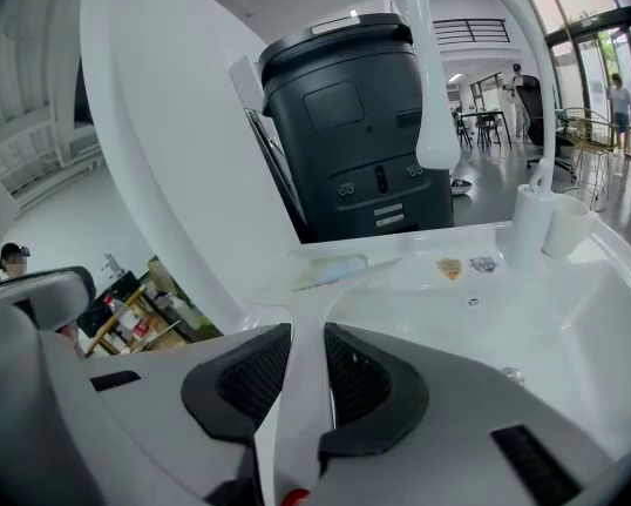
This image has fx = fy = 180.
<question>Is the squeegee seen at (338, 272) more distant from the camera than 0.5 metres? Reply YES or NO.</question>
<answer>NO</answer>
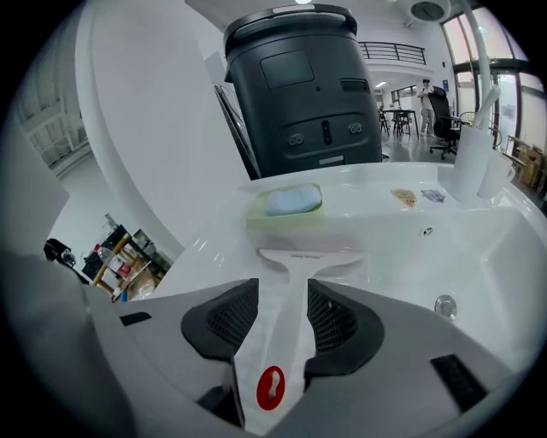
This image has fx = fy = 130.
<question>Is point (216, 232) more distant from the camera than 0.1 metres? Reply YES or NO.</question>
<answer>YES</answer>
